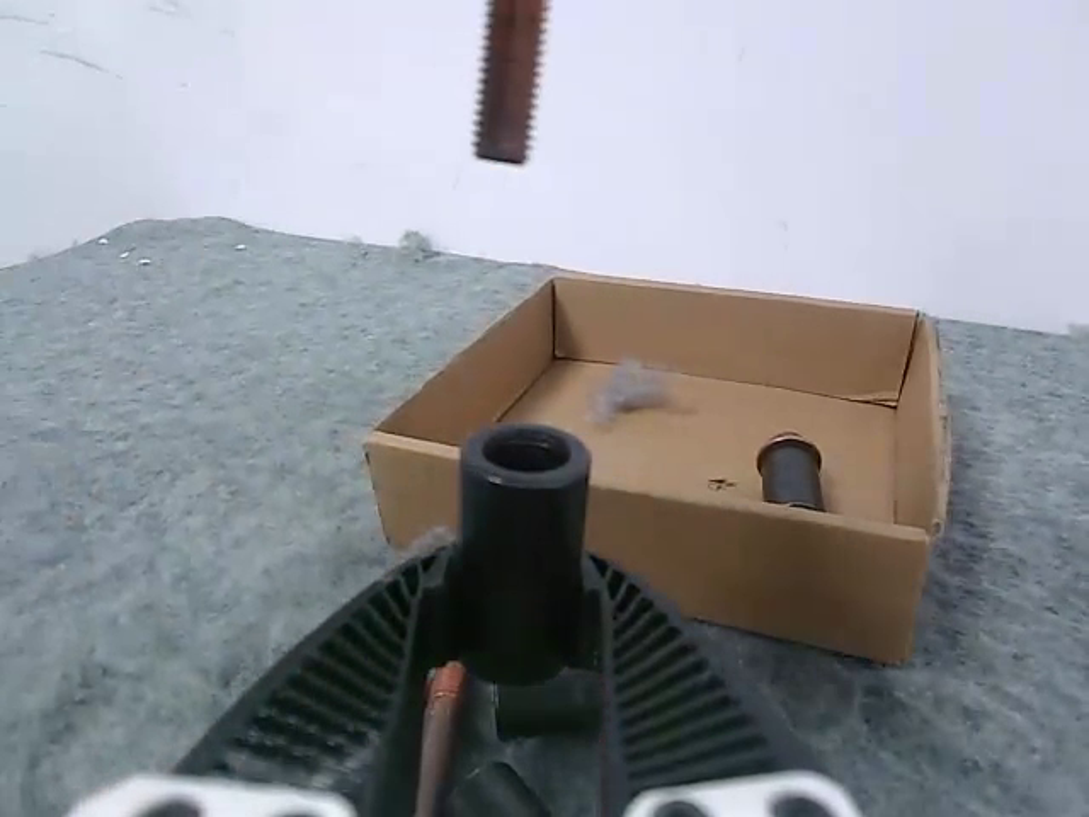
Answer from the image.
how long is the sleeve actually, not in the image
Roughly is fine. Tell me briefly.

Roughly 4 cm at its longest.

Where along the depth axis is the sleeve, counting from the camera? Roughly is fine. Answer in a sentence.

It's roughly 10 cm from the lens.

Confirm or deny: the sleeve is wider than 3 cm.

no

